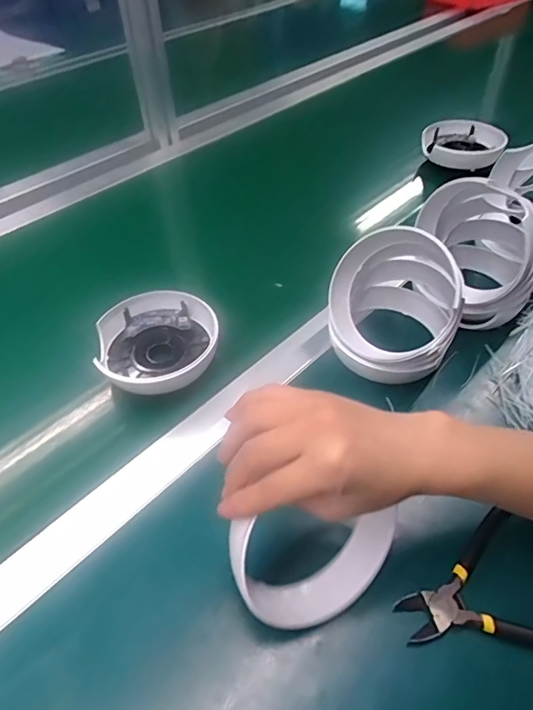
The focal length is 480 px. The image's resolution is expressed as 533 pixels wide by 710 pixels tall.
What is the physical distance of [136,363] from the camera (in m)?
0.46

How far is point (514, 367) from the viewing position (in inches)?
17.92

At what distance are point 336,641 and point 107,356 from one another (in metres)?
0.31

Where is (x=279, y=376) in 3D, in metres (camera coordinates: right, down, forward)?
(0.014, 0.023, 0.497)

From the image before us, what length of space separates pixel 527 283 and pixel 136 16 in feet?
2.08

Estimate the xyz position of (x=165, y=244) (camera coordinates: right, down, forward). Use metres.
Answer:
(-0.205, -0.226, 0.976)

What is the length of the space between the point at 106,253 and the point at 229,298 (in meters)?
0.28

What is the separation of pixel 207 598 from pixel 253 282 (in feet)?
2.55

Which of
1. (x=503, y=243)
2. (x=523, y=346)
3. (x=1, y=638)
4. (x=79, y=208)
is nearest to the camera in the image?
(x=1, y=638)

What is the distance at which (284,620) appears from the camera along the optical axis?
11.80 inches

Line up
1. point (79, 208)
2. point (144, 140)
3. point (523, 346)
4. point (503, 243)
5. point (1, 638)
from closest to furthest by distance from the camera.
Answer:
point (1, 638)
point (523, 346)
point (503, 243)
point (144, 140)
point (79, 208)

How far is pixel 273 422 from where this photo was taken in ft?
0.85

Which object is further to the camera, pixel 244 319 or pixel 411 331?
pixel 244 319

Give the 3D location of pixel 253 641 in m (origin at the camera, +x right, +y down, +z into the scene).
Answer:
(-0.009, 0.186, 0.310)

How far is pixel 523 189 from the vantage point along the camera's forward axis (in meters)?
0.57

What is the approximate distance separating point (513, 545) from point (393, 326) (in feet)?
0.83

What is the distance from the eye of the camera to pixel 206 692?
0.29 meters

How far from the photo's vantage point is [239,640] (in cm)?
31.0

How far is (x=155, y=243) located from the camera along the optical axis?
97.8cm

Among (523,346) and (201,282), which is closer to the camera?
(523,346)

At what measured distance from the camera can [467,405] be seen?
43.5 cm

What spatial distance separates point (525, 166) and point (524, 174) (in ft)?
0.04

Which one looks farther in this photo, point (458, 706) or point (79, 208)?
point (79, 208)
